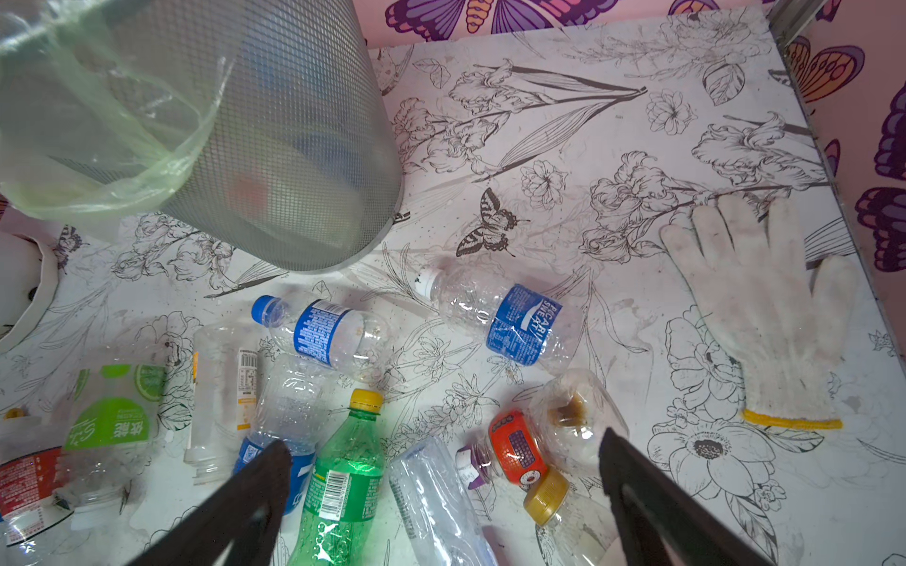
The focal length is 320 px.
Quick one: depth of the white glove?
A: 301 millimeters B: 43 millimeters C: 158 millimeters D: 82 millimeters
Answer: A
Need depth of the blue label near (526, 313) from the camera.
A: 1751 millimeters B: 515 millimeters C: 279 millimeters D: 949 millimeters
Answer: C
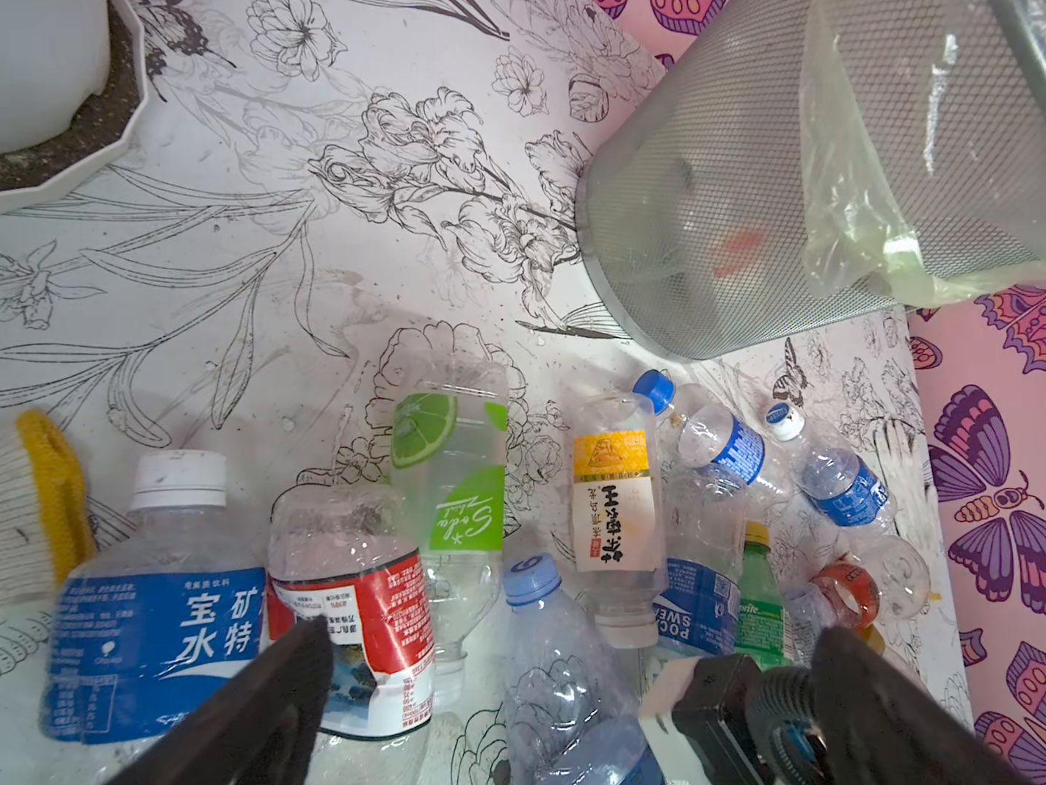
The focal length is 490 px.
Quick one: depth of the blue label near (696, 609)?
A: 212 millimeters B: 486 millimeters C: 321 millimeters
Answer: C
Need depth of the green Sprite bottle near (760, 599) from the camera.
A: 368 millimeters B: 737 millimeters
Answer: A
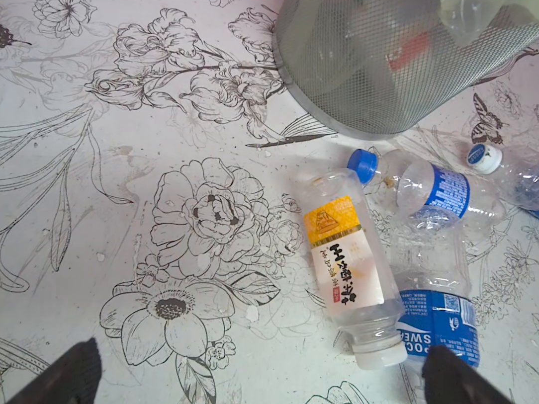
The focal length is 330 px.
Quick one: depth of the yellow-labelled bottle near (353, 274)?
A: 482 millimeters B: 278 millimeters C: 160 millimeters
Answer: B
